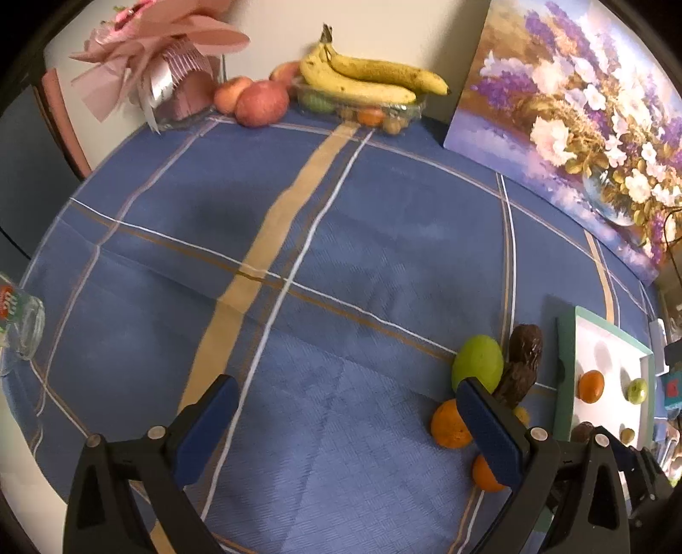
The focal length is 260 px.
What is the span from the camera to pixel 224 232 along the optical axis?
0.710 feet

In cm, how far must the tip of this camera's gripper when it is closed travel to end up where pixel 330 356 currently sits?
5.4

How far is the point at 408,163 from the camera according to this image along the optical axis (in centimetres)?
28.2

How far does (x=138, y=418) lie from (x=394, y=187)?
326 millimetres

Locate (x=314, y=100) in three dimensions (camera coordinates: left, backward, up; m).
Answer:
(0.042, -0.289, 0.281)

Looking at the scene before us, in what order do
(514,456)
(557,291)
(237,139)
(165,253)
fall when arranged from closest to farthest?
(514,456) → (165,253) → (557,291) → (237,139)

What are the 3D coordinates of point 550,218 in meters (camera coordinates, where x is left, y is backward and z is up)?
(-0.306, -0.287, 0.120)

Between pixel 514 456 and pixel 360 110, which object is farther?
pixel 360 110

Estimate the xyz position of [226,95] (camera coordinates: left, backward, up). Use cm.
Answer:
(17.4, -26.7, 30.0)

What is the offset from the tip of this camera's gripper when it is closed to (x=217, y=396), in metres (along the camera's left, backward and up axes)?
(0.048, 0.045, -0.002)

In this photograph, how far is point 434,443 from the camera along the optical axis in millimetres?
164

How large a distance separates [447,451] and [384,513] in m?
0.066

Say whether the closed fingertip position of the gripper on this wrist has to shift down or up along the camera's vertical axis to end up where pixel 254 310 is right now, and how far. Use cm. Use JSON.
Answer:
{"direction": "up", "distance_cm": 2.7}

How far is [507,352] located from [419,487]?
0.137m

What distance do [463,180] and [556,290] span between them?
179 mm

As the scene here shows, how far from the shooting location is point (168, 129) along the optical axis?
0.294 meters

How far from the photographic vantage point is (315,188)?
24.6 centimetres

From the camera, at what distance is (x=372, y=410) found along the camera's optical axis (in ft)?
0.560

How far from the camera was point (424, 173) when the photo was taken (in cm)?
27.8

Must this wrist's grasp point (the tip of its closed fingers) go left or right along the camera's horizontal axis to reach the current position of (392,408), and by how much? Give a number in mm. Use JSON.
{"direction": "right", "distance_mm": 34}

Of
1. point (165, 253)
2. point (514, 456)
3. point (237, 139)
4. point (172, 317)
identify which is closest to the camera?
point (514, 456)

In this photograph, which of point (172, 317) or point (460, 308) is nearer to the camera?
point (172, 317)

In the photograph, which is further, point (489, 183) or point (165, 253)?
point (489, 183)

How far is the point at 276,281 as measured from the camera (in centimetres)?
20.2

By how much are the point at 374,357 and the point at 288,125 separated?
324 mm

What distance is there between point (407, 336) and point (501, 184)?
0.279m

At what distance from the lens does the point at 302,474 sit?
0.148 m
